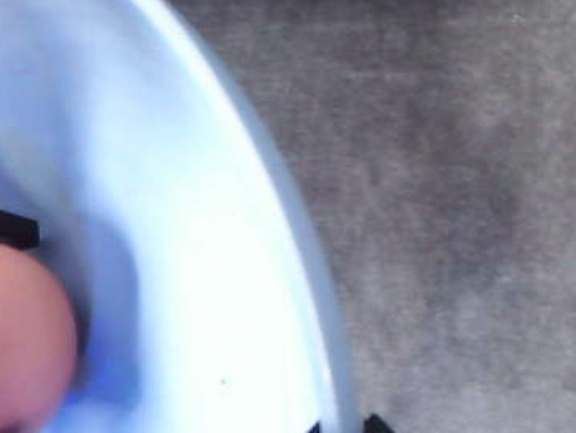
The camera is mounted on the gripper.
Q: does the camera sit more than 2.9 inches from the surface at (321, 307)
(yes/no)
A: yes
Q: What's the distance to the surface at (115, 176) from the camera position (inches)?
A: 7
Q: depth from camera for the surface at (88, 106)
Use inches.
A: 6
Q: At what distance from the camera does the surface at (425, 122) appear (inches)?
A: 8
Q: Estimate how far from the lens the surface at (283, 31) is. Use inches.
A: 9
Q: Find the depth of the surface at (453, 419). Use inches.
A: 7
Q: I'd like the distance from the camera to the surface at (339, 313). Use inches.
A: 4
